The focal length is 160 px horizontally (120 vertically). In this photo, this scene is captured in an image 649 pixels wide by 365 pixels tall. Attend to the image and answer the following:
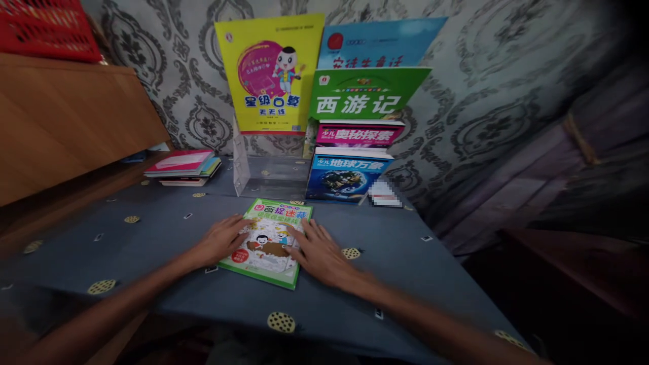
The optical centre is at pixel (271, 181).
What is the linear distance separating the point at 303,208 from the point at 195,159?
0.45 m

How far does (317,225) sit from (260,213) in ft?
0.48

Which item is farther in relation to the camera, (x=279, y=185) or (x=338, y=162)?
(x=279, y=185)

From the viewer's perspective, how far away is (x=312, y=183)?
0.41 m

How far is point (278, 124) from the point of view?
0.41 m

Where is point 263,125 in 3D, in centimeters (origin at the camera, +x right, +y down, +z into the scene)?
(-2.0, -19.7, 42.2)

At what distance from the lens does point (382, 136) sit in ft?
1.02

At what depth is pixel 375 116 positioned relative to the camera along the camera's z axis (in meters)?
0.32

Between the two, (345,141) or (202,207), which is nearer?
(345,141)

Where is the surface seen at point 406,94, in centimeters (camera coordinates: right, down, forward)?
(23.3, -19.9, 27.6)

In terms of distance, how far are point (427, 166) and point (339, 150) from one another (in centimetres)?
65.1

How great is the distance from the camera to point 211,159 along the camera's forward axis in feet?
2.08

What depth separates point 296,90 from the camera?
13.37 inches

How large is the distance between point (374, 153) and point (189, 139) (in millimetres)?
761

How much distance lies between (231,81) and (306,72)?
15.5 cm

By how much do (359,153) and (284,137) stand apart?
0.40m

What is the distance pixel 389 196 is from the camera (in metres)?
0.47

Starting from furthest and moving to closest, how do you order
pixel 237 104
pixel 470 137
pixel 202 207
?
1. pixel 470 137
2. pixel 202 207
3. pixel 237 104

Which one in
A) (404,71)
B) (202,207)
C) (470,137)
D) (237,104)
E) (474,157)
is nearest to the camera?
(404,71)

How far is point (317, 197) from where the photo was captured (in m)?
0.46

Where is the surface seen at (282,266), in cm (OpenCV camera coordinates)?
(2.2, 20.8, 29.8)

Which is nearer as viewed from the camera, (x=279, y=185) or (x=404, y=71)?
(x=404, y=71)

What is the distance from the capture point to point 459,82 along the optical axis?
1.562 feet
